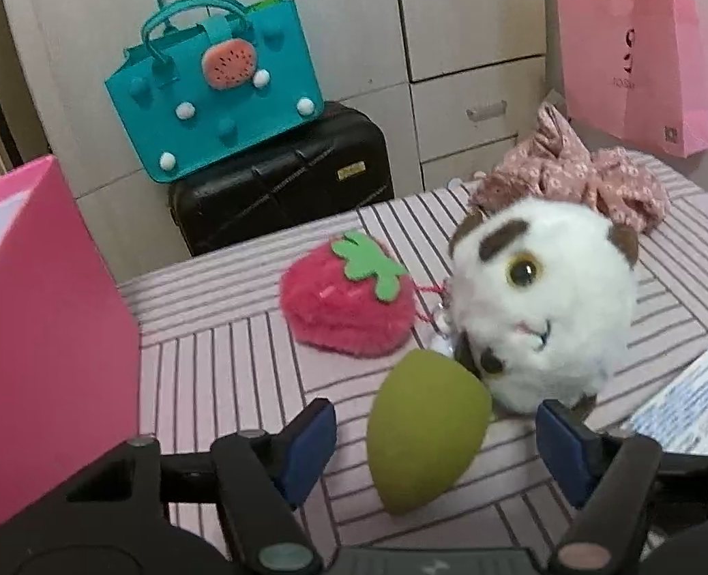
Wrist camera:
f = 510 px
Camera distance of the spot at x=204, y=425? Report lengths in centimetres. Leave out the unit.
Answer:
21.2
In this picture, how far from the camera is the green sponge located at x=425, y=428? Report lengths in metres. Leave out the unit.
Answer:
0.156
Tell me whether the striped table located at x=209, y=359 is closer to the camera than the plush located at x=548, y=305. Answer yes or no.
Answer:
no
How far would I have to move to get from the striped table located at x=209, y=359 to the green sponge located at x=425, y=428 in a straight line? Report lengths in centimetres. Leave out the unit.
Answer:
12.9
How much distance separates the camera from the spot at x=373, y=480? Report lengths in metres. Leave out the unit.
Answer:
0.163
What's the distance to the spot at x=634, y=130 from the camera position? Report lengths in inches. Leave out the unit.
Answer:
29.0
